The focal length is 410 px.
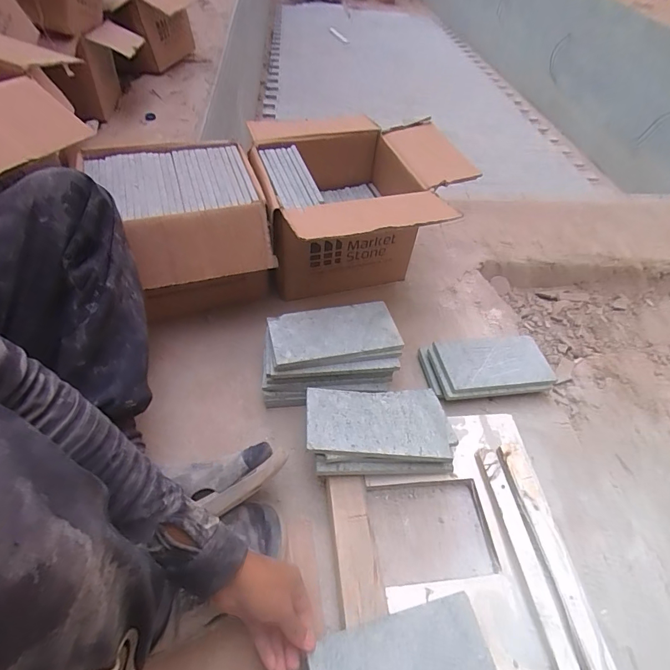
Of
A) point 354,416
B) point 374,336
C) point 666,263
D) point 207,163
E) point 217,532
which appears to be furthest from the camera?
point 666,263

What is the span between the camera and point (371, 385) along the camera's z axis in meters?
0.66

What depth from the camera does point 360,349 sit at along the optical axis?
62.4 centimetres

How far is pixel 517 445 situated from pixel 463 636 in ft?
0.87

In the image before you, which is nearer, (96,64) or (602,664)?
(602,664)

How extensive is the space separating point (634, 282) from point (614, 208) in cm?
23.5

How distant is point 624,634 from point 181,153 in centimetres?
98.5

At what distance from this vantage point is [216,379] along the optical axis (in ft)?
2.34

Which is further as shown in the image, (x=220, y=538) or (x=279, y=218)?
(x=279, y=218)

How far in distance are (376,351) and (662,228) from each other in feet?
3.14

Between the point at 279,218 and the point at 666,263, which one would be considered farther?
the point at 666,263

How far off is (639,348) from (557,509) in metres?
0.53

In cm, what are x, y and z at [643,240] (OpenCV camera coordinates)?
(79.5, -24.4, 105.3)

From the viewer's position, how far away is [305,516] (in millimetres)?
562

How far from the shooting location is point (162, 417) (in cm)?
66.6

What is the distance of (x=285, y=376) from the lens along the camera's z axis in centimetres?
62.3

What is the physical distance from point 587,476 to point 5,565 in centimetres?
73.1

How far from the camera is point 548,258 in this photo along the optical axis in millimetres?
991

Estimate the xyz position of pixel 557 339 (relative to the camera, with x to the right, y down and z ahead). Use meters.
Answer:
(0.499, 0.011, 0.914)

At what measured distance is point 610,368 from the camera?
2.824 ft

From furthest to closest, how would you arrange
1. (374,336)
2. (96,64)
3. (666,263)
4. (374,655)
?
(96,64), (666,263), (374,336), (374,655)

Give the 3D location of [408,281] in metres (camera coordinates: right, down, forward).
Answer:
(0.160, -0.116, 0.886)

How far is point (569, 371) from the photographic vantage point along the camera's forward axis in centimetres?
84.5
